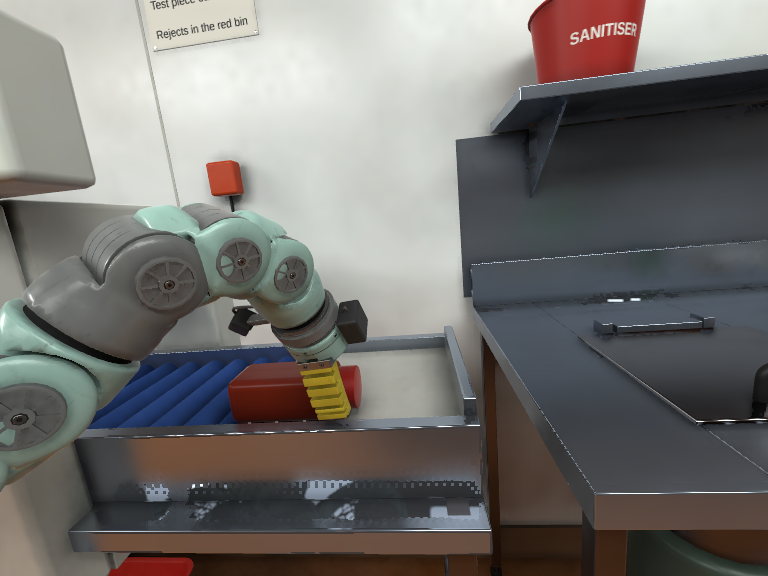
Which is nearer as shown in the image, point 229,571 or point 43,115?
point 43,115

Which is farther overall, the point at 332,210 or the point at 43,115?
the point at 332,210

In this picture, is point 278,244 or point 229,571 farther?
point 229,571

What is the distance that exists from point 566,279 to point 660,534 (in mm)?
563

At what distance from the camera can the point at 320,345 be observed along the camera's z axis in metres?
0.340

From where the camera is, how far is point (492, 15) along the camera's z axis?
84.4cm

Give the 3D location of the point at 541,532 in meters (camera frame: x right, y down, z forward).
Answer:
(0.511, 0.793, 1.112)

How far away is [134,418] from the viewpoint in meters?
0.486

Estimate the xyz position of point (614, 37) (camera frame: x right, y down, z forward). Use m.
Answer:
(0.429, -0.467, 0.639)

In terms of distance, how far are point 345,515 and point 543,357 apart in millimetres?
411

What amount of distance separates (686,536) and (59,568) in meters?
0.831

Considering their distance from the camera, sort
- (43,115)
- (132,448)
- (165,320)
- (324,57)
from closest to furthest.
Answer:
(165,320)
(43,115)
(132,448)
(324,57)

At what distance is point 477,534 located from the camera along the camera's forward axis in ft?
1.121

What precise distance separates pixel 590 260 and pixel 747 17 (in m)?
0.644

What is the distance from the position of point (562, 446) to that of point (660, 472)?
84 millimetres

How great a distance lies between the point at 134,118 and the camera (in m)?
0.971

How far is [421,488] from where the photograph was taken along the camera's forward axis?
0.383m

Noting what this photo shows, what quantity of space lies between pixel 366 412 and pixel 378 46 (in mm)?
894

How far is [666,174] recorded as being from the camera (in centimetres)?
87.9

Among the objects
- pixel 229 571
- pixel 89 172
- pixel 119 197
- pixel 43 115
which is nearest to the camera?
pixel 43 115

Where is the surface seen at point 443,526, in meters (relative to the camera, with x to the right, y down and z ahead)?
(0.061, 0.243, 0.349)

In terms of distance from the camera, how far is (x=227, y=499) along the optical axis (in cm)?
40.9

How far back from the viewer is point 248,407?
0.434m
